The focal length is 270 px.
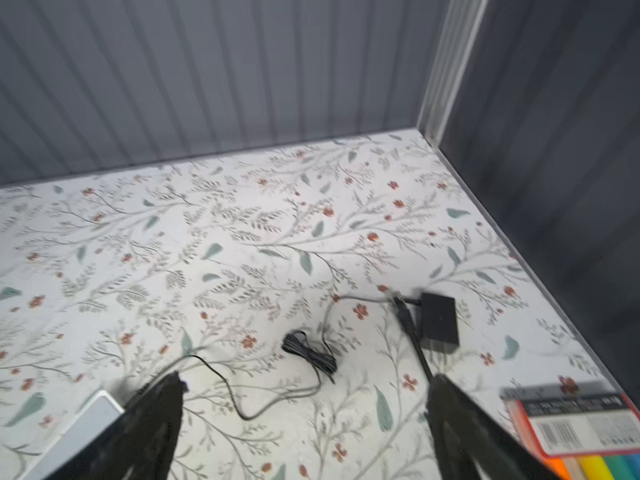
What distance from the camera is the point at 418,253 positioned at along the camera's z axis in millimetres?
357

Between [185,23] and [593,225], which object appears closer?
[593,225]

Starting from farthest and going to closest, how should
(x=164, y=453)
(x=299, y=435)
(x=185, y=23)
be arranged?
(x=185, y=23)
(x=299, y=435)
(x=164, y=453)

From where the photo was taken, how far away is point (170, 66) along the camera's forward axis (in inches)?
15.80

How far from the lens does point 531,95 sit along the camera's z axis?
34.9 cm

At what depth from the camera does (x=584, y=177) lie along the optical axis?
0.305 m

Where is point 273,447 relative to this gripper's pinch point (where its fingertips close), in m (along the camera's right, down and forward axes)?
(-0.036, 0.121, 0.142)

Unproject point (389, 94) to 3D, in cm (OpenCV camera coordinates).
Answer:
(12.8, -25.5, 50.4)

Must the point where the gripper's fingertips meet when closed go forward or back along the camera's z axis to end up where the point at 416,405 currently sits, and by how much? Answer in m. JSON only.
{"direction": "forward", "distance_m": 0.162}

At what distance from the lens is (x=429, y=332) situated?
27.3 cm

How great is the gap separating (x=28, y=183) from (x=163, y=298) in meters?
0.390

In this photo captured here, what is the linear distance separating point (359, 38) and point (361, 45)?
0.010 meters

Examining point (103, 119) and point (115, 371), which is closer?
point (115, 371)

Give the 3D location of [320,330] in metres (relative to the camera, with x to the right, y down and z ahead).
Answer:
(-0.001, 0.093, 0.299)

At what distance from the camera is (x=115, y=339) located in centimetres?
29.2

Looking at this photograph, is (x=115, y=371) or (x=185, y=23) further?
(x=185, y=23)

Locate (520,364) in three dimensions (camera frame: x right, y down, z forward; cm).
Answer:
(19.6, 11.4, 27.8)

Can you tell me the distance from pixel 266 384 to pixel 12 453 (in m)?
0.231

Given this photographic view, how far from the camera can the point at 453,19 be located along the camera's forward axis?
427 mm

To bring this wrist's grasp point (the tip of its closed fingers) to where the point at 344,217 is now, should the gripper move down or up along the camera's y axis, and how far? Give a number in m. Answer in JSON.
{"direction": "up", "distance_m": 0.079}

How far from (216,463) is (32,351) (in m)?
0.244

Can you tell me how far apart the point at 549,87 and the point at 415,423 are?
14.87 inches

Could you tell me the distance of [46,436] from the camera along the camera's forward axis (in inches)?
9.38

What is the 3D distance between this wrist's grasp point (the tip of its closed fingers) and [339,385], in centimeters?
19.2

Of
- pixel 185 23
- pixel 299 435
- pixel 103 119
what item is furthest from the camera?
pixel 103 119

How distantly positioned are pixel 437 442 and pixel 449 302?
0.695ft

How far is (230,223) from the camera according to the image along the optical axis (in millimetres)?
391
